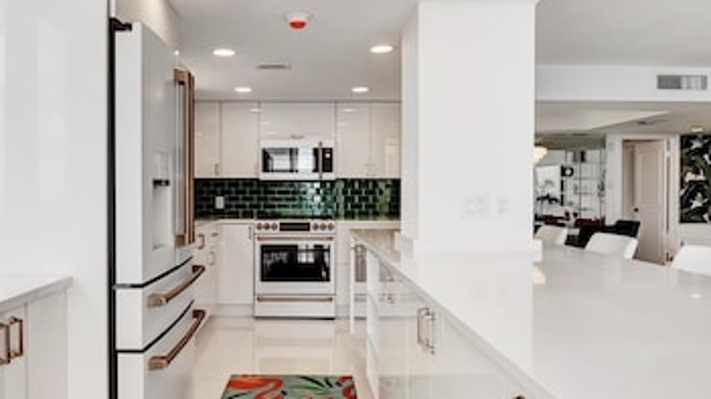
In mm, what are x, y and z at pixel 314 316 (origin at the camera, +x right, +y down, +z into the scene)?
(-401, 1103, 5431)

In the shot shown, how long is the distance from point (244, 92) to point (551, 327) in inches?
173

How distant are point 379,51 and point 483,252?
1597 mm

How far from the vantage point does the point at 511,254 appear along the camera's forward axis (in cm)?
266

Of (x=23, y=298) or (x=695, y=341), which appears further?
(x=23, y=298)

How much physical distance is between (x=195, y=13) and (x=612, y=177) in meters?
8.29

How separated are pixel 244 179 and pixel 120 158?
403 centimetres

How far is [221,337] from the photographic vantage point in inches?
182

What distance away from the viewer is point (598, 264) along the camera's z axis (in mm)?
2372

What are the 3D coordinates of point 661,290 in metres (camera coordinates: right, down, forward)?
(0.86, 0.26, 1.74)

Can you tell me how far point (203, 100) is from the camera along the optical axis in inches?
220

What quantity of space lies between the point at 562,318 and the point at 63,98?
1635 mm

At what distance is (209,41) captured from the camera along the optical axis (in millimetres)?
3389

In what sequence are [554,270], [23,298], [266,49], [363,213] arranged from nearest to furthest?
[23,298]
[554,270]
[266,49]
[363,213]

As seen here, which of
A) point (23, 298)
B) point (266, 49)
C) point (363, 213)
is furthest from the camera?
point (363, 213)

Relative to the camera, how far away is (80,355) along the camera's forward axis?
1850 millimetres

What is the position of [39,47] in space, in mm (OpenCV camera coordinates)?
(-1067, -513, 1845)

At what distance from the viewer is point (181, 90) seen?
2.38 meters

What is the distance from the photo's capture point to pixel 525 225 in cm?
285

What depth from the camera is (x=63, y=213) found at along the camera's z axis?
1.85 metres

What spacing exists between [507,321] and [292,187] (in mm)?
4872

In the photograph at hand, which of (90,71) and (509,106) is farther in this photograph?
(509,106)

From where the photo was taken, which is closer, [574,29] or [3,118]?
[3,118]
